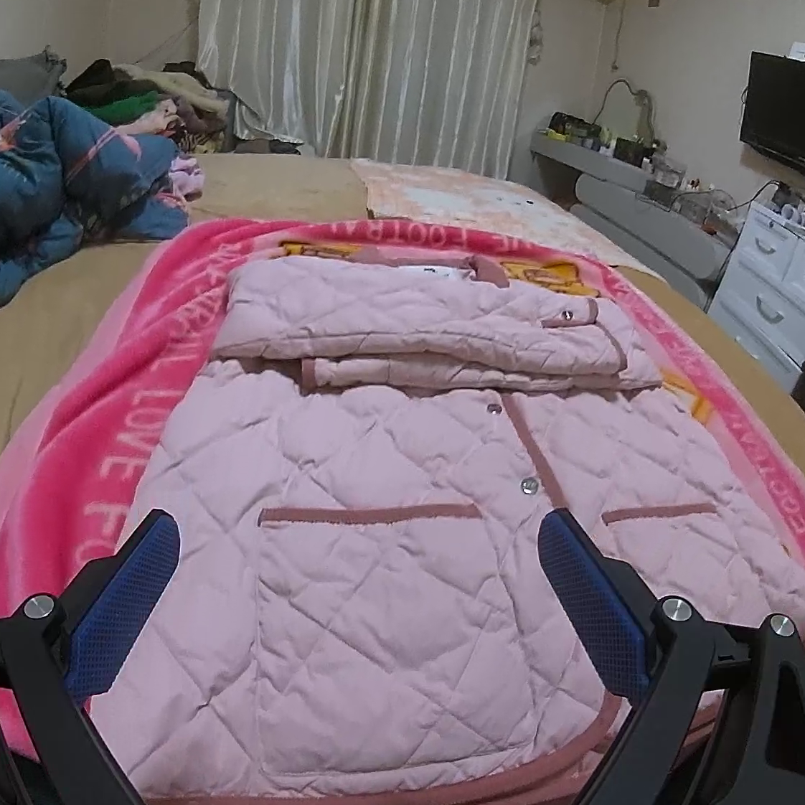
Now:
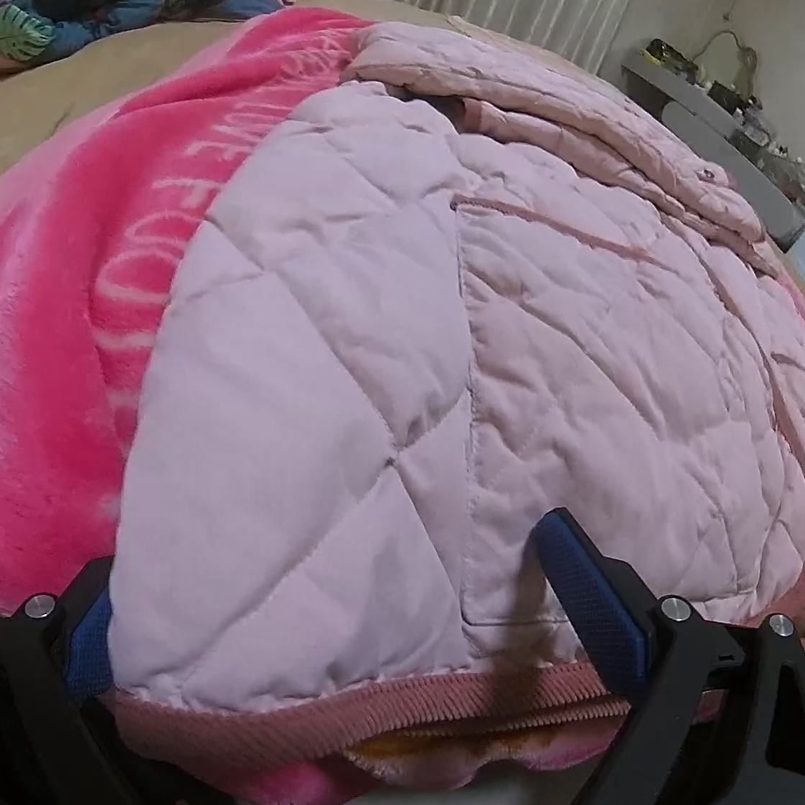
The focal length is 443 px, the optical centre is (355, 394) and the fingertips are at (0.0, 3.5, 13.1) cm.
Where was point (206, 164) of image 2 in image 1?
[115, 485]
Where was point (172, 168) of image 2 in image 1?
[94, 492]
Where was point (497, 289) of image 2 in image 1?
[276, 592]
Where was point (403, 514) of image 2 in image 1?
[209, 727]
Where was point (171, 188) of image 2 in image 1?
[95, 515]
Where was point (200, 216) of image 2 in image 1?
[115, 543]
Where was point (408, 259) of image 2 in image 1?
[217, 587]
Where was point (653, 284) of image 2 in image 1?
[413, 544]
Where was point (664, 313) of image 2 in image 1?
[413, 571]
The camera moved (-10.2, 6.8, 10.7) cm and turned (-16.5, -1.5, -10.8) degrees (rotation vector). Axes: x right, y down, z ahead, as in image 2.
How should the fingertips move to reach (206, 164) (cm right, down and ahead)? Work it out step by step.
Same point in image 1: (115, 485)
Lens distortion: too large to triangulate
Depth by eye ≈ 20.1 cm
Right of the camera ≈ -7.8 cm
Down from the camera ≈ -12.1 cm
Offset = (right, down, depth) - fingertips = (-7.8, -12.1, 20.1) - (0.0, 3.5, 13.1) = (-7.8, -15.6, 7.0) cm
Between the fingers? no
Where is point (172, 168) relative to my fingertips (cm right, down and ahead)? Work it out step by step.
Same point in image 1: (94, 492)
Lens distortion: too large to triangulate
Depth by eye ≈ 19.1 cm
Right of the camera ≈ -9.4 cm
Down from the camera ≈ -11.5 cm
Offset = (right, down, depth) - fingertips = (-9.4, -11.5, 19.1) - (0.0, 3.5, 13.1) = (-9.4, -15.0, 6.0) cm
Between the fingers? no
